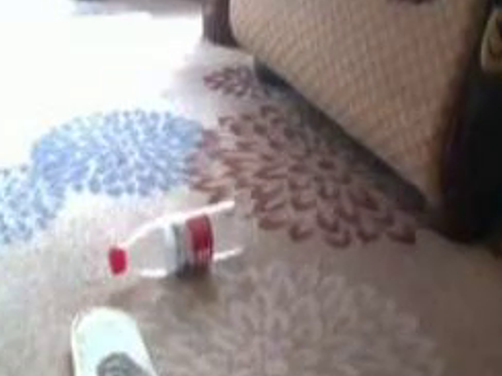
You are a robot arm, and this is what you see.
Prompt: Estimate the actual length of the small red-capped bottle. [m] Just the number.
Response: 0.206

